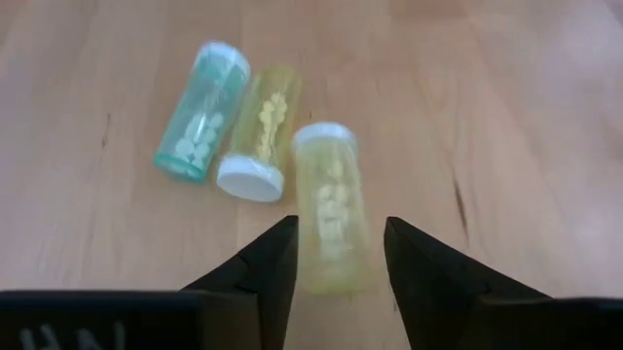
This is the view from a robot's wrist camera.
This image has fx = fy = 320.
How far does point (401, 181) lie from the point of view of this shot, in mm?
146 millimetres
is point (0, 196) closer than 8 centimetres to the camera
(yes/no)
No
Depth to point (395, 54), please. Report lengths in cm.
18.7 centimetres
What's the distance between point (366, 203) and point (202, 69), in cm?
9.8 centimetres
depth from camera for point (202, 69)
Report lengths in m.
0.148 metres
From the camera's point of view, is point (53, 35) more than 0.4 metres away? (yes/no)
No
